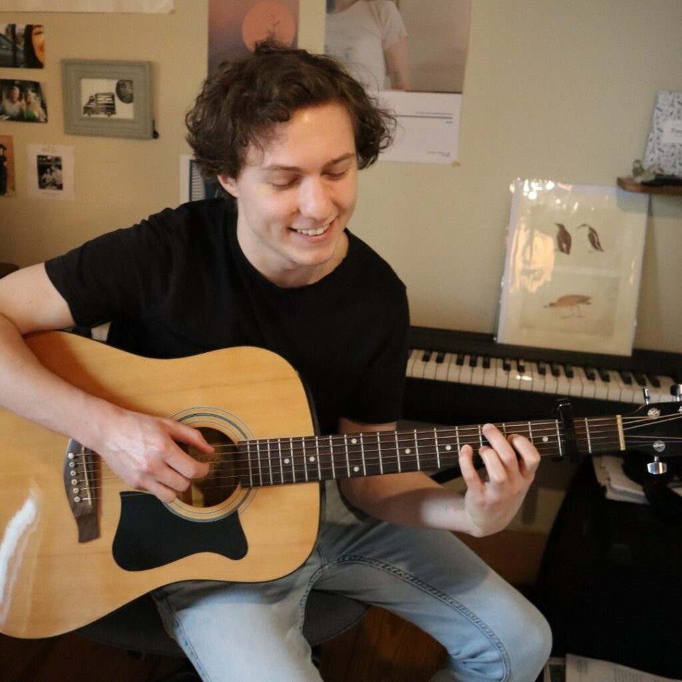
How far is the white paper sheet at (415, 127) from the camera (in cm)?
176.3
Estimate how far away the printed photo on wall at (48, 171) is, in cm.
202.7
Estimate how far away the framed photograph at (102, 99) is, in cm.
191.6
